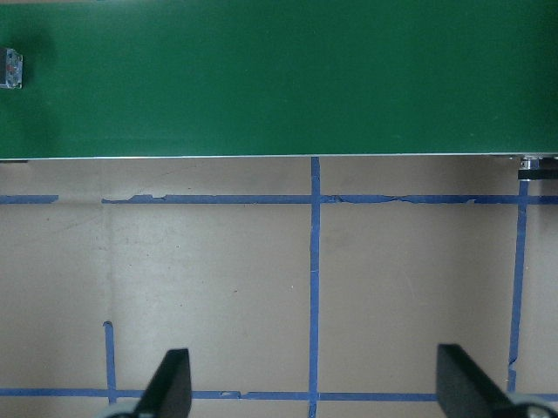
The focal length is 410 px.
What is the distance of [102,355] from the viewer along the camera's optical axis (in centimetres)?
49.0

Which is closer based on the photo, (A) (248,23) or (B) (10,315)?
(A) (248,23)

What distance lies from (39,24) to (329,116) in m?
0.291

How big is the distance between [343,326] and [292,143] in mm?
232

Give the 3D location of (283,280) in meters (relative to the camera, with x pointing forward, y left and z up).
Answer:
(0.478, -0.003, -0.085)

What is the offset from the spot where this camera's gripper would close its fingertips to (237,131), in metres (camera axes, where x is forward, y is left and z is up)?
(0.231, 0.053, 0.132)

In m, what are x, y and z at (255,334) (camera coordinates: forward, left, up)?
(0.485, 0.031, -0.150)

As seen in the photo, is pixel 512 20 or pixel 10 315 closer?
pixel 512 20

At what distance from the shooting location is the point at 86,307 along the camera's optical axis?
0.485 m

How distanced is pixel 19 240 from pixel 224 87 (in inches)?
12.27

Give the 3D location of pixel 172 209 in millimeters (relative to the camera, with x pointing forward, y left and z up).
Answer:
(472, 126, 0)

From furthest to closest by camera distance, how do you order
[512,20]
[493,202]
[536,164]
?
[493,202]
[536,164]
[512,20]

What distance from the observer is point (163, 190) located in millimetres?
470

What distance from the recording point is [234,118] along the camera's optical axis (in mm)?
390

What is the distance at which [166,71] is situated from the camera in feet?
1.274

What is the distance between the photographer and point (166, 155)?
15.53 inches

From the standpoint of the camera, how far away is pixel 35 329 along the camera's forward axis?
1.604ft

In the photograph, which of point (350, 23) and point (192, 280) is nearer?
point (350, 23)

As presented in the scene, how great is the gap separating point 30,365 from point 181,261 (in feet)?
0.754

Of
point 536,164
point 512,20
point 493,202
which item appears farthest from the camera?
point 493,202

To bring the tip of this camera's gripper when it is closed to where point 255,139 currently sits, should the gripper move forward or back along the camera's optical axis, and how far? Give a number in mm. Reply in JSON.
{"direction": "forward", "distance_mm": 231}

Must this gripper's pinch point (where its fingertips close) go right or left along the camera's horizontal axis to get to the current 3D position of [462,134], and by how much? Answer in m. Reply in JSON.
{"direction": "right", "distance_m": 0.161}

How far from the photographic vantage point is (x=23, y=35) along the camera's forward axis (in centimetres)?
38.7

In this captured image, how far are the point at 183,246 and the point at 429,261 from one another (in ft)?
0.943

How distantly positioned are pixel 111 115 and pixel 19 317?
0.285 metres

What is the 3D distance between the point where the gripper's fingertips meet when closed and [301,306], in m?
0.325

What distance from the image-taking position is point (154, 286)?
0.481 meters
